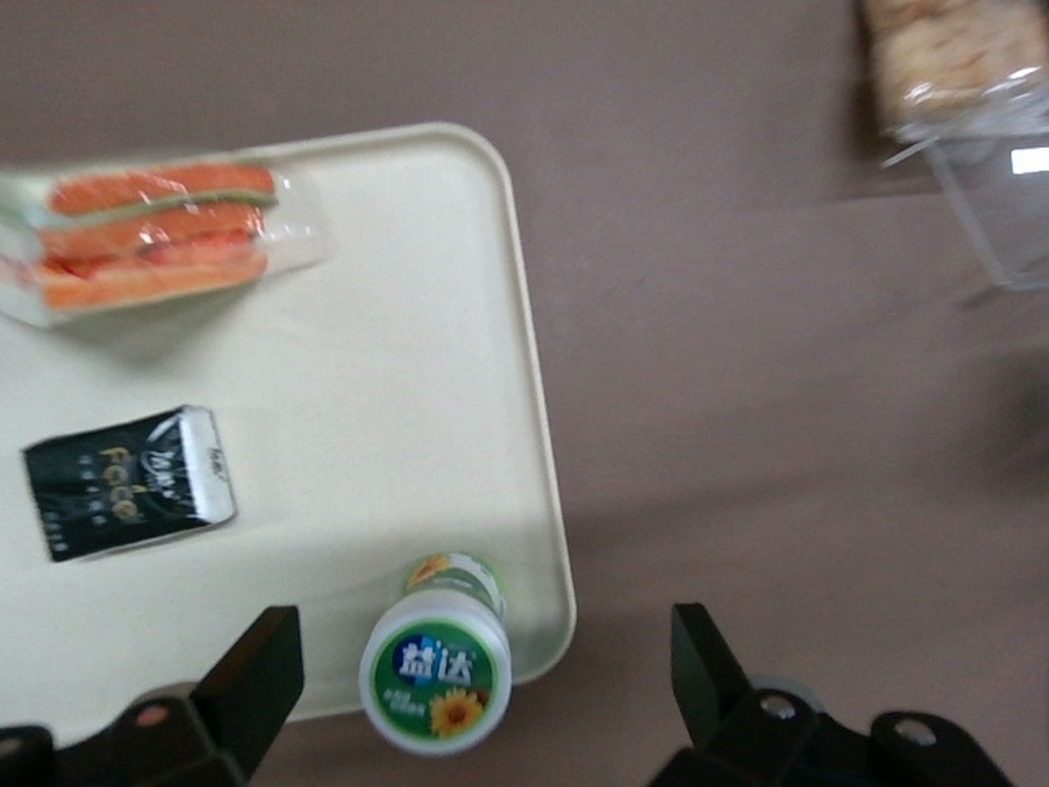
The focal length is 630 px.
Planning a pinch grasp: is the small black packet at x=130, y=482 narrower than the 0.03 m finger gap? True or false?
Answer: false
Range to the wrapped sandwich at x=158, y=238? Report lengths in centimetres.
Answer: 23.8 cm
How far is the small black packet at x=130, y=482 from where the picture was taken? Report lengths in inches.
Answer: 10.7 in
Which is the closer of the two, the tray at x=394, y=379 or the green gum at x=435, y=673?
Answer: the green gum
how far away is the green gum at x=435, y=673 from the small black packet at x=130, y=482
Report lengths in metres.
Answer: 0.176 m
